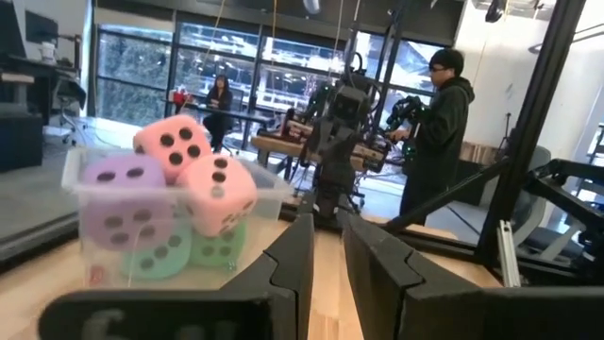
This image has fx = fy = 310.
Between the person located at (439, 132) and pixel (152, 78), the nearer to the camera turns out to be the person located at (439, 132).
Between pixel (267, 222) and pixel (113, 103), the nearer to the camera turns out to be pixel (267, 222).
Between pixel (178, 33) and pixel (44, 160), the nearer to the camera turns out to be pixel (44, 160).
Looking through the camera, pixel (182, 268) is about 0.39 m away.
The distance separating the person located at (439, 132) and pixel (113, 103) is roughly 5.04 m.
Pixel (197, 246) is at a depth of 0.37 m.
